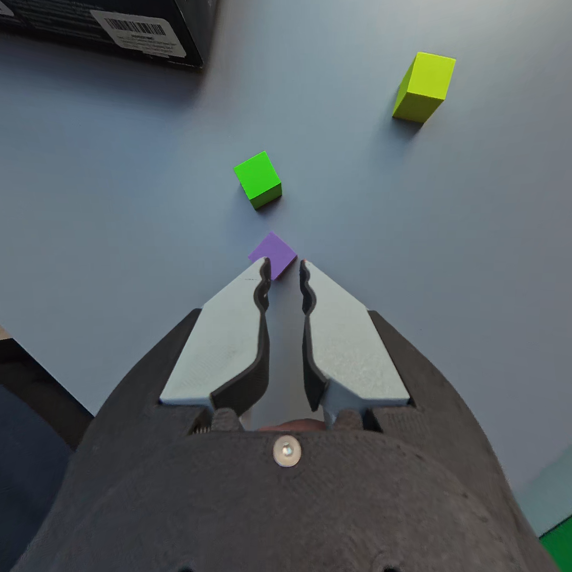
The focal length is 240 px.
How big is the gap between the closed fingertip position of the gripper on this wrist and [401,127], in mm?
141

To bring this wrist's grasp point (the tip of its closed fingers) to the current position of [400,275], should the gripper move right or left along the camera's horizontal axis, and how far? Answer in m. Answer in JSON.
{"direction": "right", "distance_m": 0.091}

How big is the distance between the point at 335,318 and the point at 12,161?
28.8 cm

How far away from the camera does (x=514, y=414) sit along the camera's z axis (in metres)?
0.190

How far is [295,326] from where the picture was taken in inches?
7.67

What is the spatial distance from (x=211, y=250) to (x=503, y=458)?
28.8 cm

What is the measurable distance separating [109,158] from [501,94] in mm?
304

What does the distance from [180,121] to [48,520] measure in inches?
9.01

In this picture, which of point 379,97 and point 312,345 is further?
point 379,97

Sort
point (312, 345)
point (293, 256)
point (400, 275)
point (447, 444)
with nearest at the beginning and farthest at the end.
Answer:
point (447, 444) → point (312, 345) → point (293, 256) → point (400, 275)

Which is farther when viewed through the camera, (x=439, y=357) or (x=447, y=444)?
(x=439, y=357)

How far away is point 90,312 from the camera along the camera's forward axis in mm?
201

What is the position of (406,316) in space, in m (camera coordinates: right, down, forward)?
(0.096, 0.024, 0.190)

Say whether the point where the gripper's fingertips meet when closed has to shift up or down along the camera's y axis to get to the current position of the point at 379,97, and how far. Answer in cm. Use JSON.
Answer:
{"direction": "up", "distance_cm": 12.8}

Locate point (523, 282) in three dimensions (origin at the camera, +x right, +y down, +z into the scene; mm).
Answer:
(183, -2, 184)

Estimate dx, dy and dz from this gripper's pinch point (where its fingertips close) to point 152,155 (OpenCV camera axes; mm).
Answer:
(-106, -90, 39)

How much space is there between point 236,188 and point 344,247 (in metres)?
0.097

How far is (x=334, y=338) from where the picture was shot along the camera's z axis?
82mm

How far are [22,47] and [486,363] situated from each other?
17.49 inches

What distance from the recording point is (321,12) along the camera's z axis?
18.0 centimetres

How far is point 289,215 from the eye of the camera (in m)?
0.190

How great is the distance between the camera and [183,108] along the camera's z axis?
0.188 m

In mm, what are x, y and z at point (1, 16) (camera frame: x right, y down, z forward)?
(-205, -194, 173)

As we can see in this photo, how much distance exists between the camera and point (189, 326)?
0.284 ft

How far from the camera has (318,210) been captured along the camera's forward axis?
0.618 ft

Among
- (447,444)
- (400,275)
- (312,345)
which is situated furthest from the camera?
(400,275)

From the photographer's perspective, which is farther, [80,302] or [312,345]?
[80,302]
